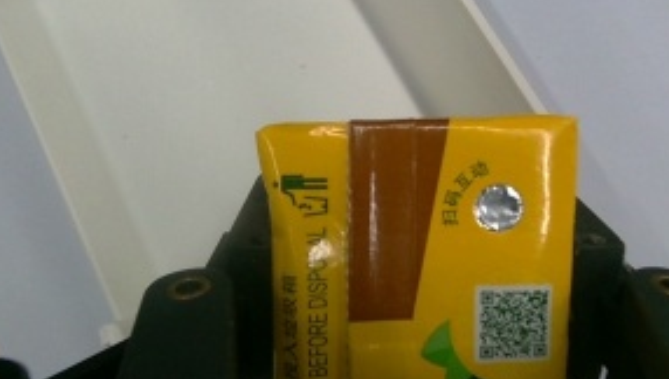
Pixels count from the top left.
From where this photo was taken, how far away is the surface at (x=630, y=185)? Roughly 27.5 cm
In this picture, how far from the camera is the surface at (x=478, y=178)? Roughly 7.0 cm
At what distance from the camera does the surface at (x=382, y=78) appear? Roughly 29.4 cm
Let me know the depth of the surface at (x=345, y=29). Roughly 30.2 cm
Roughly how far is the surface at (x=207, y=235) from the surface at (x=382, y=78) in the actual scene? Roughly 13.2 cm
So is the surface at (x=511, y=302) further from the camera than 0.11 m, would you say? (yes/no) No
